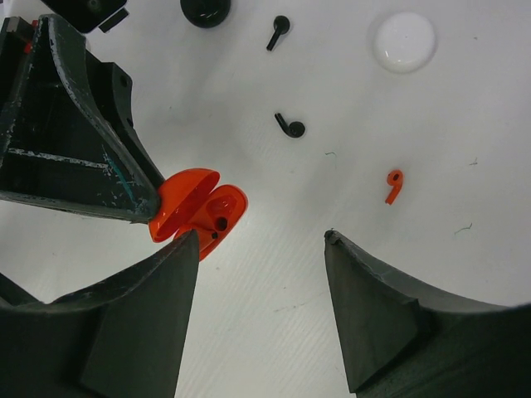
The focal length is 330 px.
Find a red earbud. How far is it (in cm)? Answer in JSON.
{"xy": [393, 185], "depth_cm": 29.0}
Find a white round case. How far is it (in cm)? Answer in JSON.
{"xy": [402, 41], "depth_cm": 27.3}
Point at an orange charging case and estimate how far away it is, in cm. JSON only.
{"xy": [197, 207], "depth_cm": 16.7}
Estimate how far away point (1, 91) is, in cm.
16.4
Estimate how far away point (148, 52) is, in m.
0.33
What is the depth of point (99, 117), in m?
0.17
